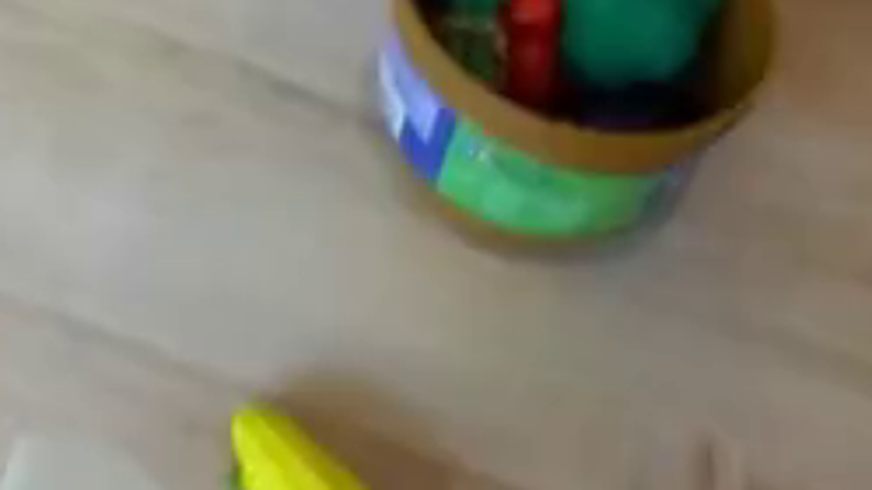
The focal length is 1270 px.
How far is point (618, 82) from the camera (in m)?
0.467
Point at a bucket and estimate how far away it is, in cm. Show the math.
Position in the image: (537, 180)
Opposite edges: (393, 20), (750, 91)
Span in pixels = √((750 − 393)² + (91 − 20)²) = 364 px
True span ≈ 13.5 cm
Depth = focal length × true span ÷ span in pixels = 1270 × 13.5 ÷ 364 = 47.1 cm
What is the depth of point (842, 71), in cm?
57.8
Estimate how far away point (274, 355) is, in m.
0.465
